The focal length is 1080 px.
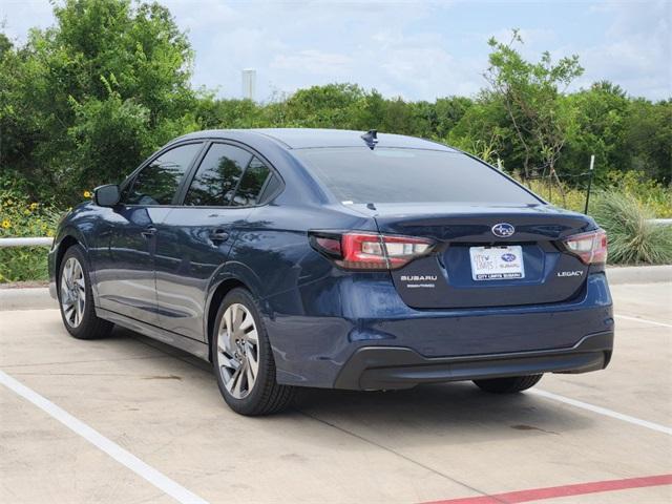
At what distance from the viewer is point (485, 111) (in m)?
30.3

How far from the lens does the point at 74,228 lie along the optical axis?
336 inches

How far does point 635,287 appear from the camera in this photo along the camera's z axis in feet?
43.8

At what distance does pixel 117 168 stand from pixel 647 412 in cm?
1476

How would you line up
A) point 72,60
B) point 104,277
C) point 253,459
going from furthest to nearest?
point 72,60 → point 104,277 → point 253,459

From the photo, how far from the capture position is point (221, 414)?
20.5ft

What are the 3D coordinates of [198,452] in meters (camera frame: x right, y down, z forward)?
(-0.69, 1.01, 5.43)

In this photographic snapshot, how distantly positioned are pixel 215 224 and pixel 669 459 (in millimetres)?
2892

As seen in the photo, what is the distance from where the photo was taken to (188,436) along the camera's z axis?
5738mm

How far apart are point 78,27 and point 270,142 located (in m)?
15.3

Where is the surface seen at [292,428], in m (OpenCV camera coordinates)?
(-0.24, 0.97, 5.93)

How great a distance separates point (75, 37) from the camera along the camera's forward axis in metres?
20.8

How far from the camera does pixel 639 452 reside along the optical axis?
5.71 m

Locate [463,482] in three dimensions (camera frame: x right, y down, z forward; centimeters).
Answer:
(59, 107, 502)

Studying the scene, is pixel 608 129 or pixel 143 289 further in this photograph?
pixel 608 129

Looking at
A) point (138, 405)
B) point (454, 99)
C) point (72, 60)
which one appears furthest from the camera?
point (454, 99)

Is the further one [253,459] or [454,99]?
[454,99]

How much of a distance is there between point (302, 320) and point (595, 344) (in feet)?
5.44

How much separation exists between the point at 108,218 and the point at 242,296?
7.43 feet

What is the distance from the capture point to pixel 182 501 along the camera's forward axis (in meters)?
4.66

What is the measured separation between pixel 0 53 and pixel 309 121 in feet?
60.8

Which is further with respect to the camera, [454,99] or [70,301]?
[454,99]

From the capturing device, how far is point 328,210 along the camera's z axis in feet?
18.7
